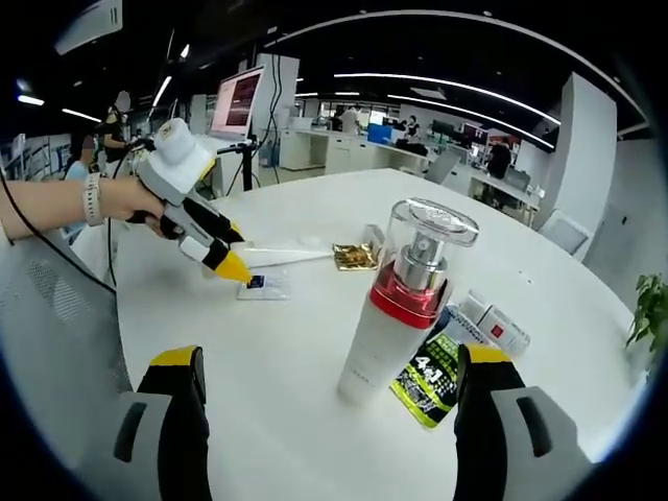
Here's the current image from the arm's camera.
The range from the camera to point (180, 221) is 0.19m.
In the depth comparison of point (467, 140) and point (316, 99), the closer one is point (467, 140).
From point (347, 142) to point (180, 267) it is 2.67m.
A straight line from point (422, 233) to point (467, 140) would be 5.01m long.
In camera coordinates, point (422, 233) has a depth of 0.08m.
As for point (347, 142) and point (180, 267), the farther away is point (347, 142).
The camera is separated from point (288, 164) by 3.36m.
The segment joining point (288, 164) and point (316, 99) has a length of 2.56m.
